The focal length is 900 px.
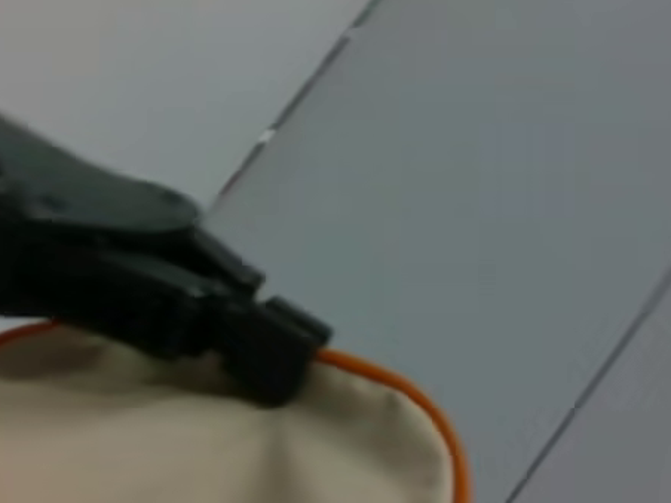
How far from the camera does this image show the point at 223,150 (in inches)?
35.00

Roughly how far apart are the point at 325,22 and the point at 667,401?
0.50m

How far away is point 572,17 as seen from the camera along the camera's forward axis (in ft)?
2.70

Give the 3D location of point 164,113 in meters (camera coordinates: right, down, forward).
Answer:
(-0.159, -0.128, 0.835)

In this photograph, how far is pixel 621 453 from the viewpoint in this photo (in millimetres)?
639

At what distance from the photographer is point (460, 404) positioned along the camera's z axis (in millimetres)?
698

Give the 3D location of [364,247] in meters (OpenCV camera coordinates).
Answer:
(0.025, -0.004, 0.789)

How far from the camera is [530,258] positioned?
28.38 inches

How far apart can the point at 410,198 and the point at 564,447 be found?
0.25m

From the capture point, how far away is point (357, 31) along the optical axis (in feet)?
3.06

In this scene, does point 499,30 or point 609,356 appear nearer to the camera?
point 609,356

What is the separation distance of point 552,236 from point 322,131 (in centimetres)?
26.7

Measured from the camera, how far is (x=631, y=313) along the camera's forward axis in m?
0.68

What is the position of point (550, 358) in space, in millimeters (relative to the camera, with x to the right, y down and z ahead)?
(163, 82, 692)

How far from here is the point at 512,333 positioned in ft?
2.32

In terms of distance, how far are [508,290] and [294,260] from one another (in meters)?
0.20

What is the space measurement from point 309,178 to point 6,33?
294mm

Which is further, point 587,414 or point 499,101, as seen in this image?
point 499,101

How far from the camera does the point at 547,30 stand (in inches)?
32.58

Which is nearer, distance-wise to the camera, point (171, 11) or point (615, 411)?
point (615, 411)

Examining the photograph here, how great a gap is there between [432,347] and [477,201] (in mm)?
137
